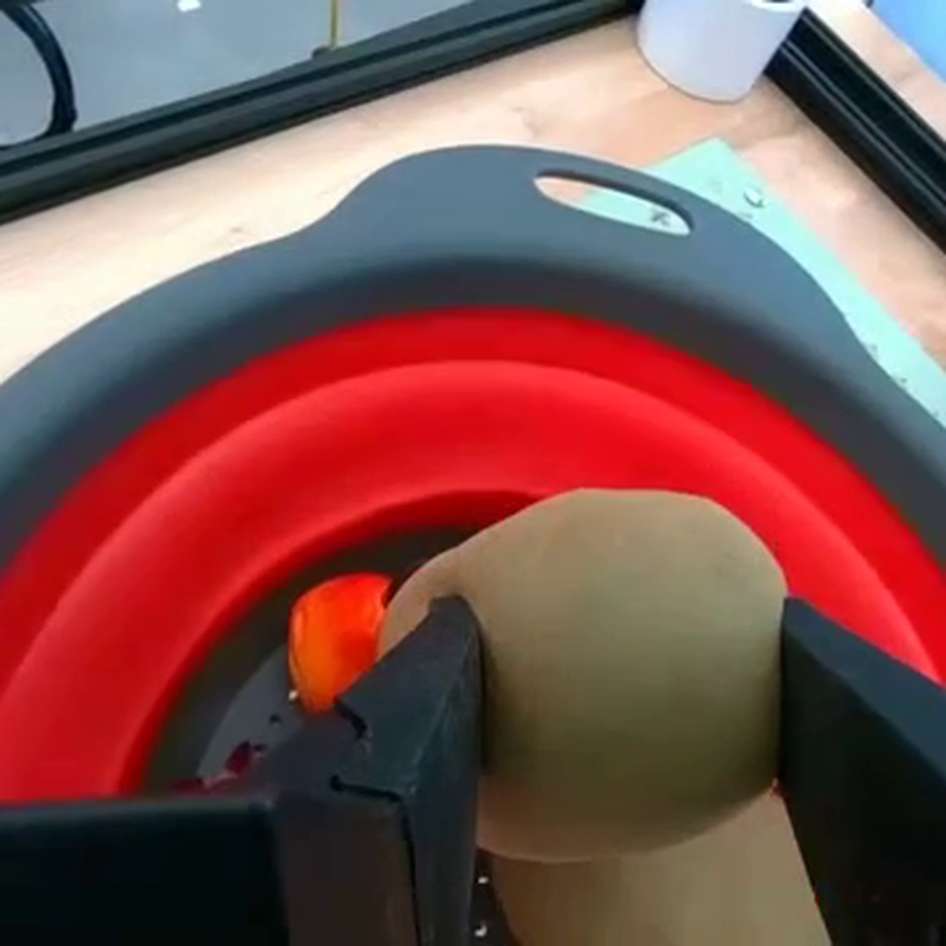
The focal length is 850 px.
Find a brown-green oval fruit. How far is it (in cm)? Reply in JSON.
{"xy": [621, 582], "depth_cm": 9.6}
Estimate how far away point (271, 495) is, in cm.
15.6
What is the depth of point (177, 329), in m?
0.12
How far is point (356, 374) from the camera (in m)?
0.16
